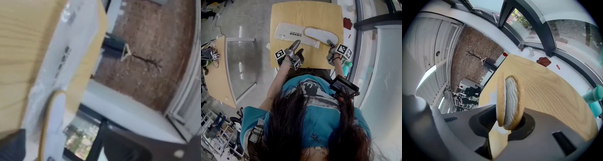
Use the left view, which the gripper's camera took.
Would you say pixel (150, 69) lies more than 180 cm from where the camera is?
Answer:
yes
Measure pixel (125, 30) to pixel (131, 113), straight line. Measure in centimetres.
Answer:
Around 199.5 cm, point to point.
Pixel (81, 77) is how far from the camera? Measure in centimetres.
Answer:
Its depth is about 36.4 cm.
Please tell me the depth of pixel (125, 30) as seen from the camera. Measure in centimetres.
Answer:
The depth is 236.3 cm.
